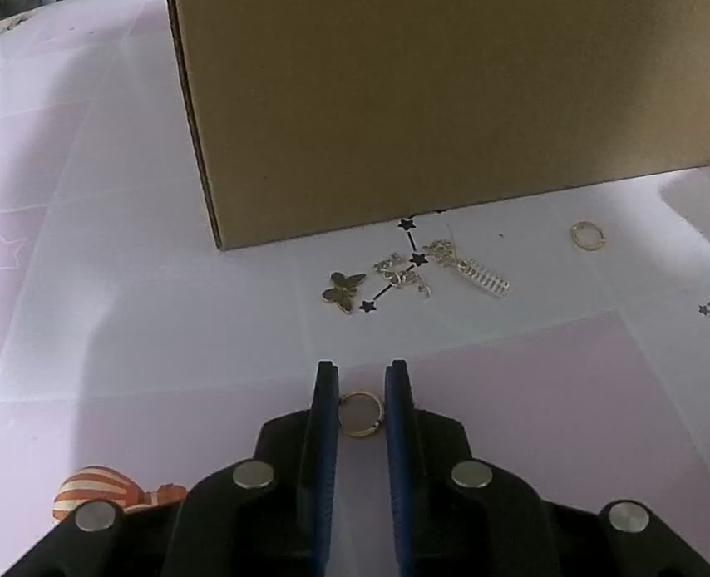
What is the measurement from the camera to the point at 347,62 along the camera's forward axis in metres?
0.122

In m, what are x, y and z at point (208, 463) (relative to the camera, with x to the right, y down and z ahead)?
(-0.035, 0.042, 0.114)

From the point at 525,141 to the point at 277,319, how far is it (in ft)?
0.323

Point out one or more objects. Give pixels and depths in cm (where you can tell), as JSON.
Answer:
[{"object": "plain gold hoop", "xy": [589, 234]}, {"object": "big cardboard box", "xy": [485, 57], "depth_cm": 13.0}, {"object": "gold ring", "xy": [362, 416]}]

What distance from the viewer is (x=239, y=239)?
15.9cm

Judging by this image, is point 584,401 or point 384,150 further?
point 384,150

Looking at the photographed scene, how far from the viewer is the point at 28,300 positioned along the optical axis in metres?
0.146

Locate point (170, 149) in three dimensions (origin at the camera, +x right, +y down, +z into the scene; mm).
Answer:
(-79, -59, 203)

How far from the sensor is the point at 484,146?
156 mm

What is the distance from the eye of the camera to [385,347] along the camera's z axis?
5.42 inches

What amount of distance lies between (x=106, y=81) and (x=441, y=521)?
288 millimetres

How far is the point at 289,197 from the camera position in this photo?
0.151m

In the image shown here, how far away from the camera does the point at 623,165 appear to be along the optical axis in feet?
0.597

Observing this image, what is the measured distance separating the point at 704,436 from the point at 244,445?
12.5cm

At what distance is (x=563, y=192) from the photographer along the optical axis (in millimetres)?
183

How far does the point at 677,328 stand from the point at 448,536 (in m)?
0.117

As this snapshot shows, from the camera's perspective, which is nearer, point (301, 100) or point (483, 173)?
point (301, 100)

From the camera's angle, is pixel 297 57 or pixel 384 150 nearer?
pixel 297 57
